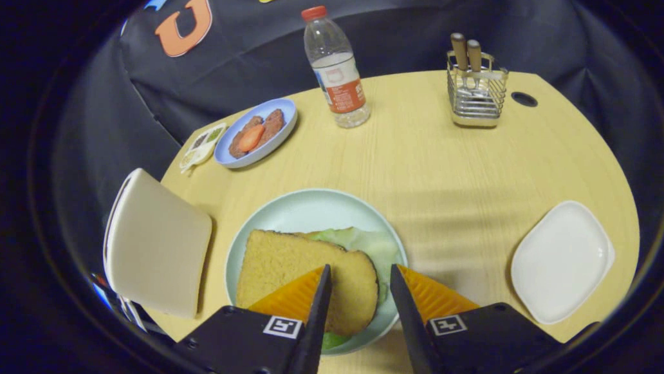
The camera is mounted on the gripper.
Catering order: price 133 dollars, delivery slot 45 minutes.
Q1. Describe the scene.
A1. A gripper with orange-lined fingers reaches toward a sandwich on a pale green plate on a light wooden table. Around it are a blue plate of food, a plastic bottle with a red cap, a metal basket holding utensils, a white dish and a cream-coloured object. Dark fabric hangs behind the table.

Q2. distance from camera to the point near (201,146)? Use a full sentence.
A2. The distance between the lens and the point near (201,146) is 48.4 cm.

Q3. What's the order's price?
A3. 133 dollars

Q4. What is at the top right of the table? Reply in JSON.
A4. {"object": "metal basket holding utensils"}

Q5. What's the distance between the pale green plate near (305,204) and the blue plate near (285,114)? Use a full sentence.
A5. Between the pale green plate near (305,204) and the blue plate near (285,114), the distance is 28.1 cm.

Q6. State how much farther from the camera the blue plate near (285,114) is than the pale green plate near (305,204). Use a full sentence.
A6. From the viewpoint, the blue plate near (285,114) is farther than the pale green plate near (305,204) by approximately 17.8 cm.

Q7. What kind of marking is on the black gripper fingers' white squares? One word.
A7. Symbol

